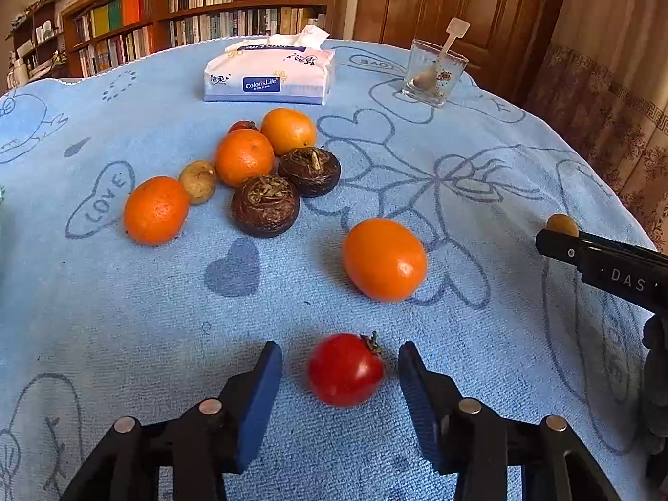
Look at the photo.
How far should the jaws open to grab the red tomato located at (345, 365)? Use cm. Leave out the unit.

2.8

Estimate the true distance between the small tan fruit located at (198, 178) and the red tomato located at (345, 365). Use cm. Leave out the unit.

13.6

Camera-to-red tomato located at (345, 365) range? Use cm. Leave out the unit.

10.4

